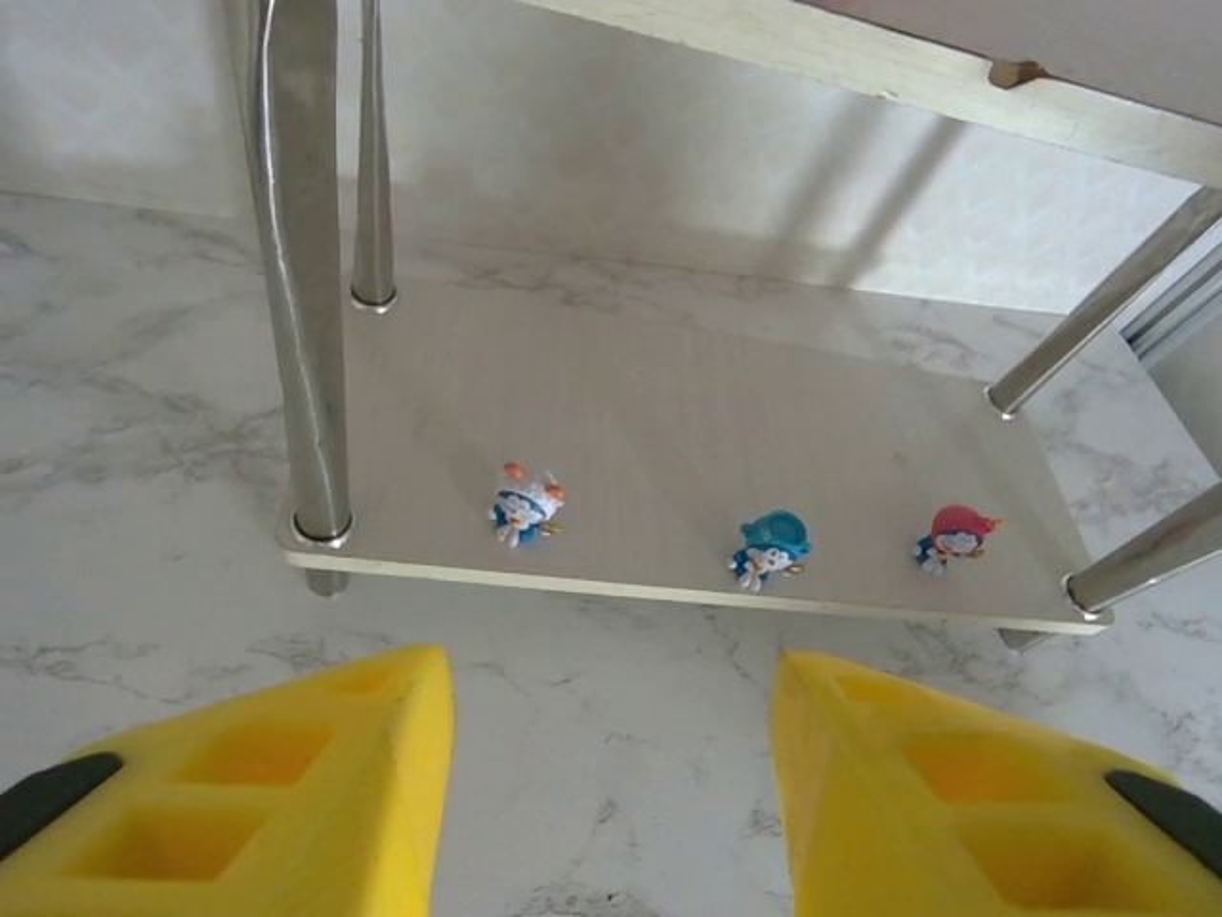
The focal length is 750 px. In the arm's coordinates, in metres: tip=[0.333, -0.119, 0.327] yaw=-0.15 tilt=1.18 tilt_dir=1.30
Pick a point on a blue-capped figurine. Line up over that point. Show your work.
Blue-capped figurine: at (778, 543)
Going straight down, the gripper lands: below the image
Offset right in the image ~ 0.144 m
Offset up in the image ~ 0.161 m
Image right, in the arm's axes = (cos(yaw), sin(yaw)) = (cos(-0.15), sin(-0.15)) = (0.989, -0.149)
Image up, in the arm's axes = (-sin(yaw), cos(yaw)) = (0.149, 0.989)
Move = offset right * image right + offset up * image up = 0.144 * (0.989, -0.149) + 0.161 * (0.149, 0.989) = (0.166, 0.138) m
Goal = tip + move = (0.333, -0.119) + (0.166, 0.138) = (0.499, 0.019) m
Distance to move = sqrt(0.166**2 + 0.138**2) = 0.216 m
Lined up to begin with (within 0.02 m)? 0.216 >= 0.02, so no
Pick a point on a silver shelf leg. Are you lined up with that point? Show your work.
Silver shelf leg: at (281, 37)
Going straight down, the gripper lands: below the image
Offset right in the image ~ -0.081 m
Offset up in the image ~ 0.147 m
Image right, in the arm's axes = (cos(yaw), sin(yaw)) = (cos(-0.15), sin(-0.15)) = (0.989, -0.149)
Image up, in the arm's axes = (-sin(yaw), cos(yaw)) = (0.149, 0.989)
Move = offset right * image right + offset up * image up = -0.081 * (0.989, -0.149) + 0.147 * (0.149, 0.989) = (-0.058, 0.157) m
Goal = tip + move = (0.333, -0.119) + (-0.058, 0.157) = (0.275, 0.038) m
Distance to move = sqrt((-0.058)**2 + 0.157**2) = 0.167 m
Lined up (within 0.02 m)? 0.167 >= 0.02, so no
